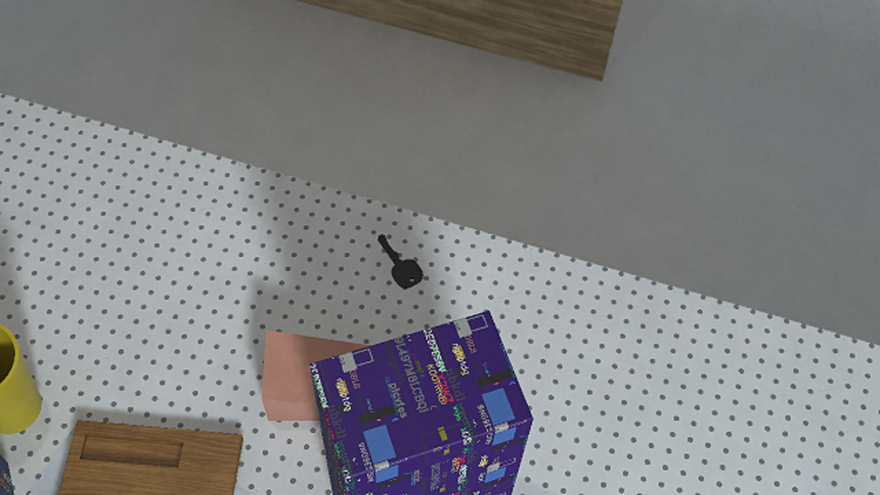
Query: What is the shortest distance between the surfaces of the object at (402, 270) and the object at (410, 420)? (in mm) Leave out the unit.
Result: 155
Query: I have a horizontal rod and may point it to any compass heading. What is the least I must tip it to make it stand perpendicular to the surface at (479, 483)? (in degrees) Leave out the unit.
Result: 0
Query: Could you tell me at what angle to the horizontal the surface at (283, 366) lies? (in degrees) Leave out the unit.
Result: 20
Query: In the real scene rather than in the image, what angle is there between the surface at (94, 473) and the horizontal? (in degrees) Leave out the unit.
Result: 0
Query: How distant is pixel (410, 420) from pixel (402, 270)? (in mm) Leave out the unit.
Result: 345
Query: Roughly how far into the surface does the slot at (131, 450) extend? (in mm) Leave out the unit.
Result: 5
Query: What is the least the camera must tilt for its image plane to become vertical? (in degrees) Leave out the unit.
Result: 60
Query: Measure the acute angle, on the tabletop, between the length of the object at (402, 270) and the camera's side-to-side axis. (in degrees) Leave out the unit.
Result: 57
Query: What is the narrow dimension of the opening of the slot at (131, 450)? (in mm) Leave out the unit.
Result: 21
